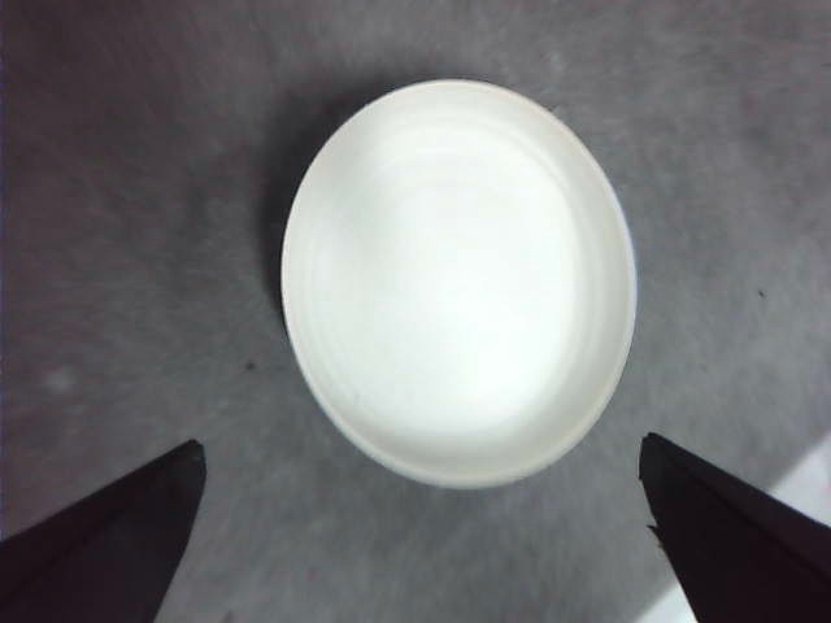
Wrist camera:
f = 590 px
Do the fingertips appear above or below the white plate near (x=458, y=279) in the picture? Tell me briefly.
In the picture, the fingertips are below the white plate near (x=458, y=279).
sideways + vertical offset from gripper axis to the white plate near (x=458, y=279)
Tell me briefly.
Shift 1.7 cm right and 2.5 cm down.
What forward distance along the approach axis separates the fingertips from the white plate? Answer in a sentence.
The fingertips would come level with the white plate after a forward move of 20.2 cm.
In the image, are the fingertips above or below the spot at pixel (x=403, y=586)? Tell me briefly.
In the image, the fingertips are above the spot at pixel (x=403, y=586).
